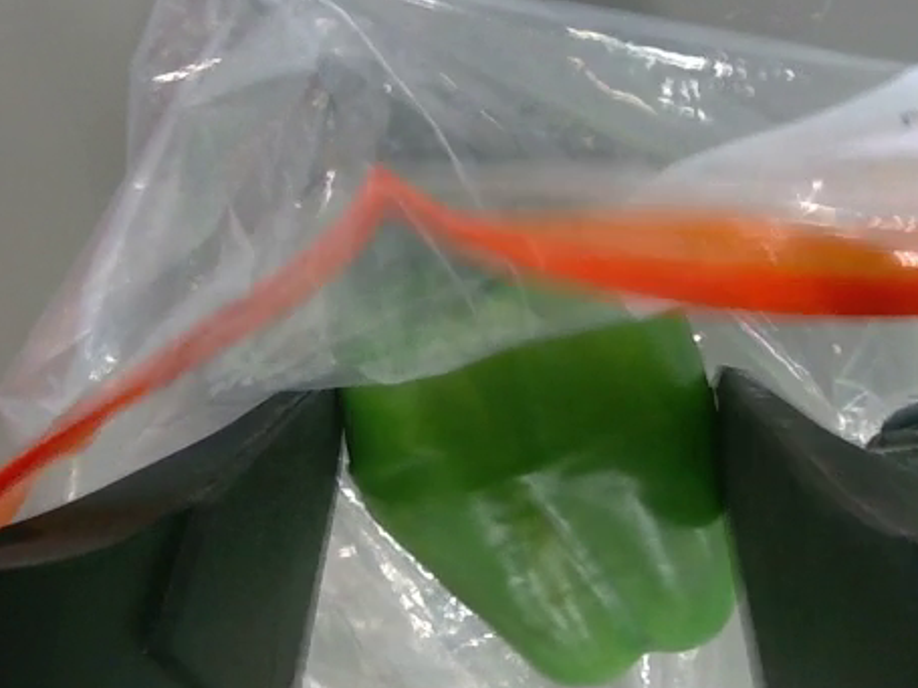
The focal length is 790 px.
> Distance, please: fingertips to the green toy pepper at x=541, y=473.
1.0 inches
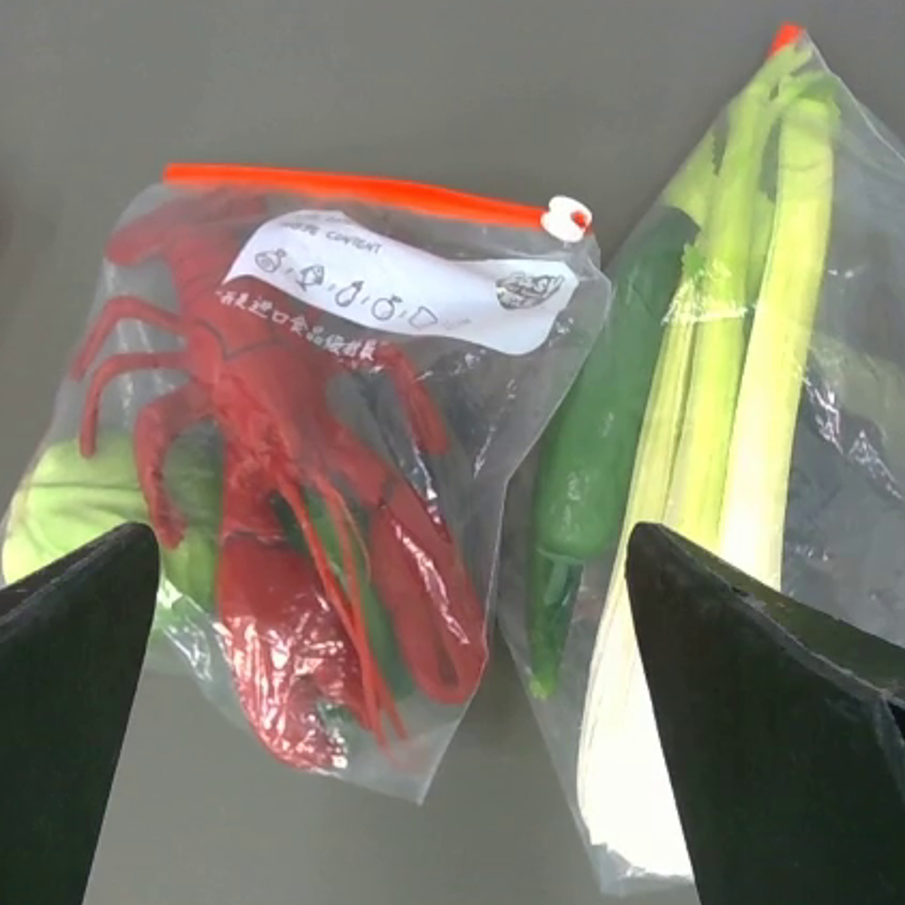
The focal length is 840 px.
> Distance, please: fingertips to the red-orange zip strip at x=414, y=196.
10.9 inches
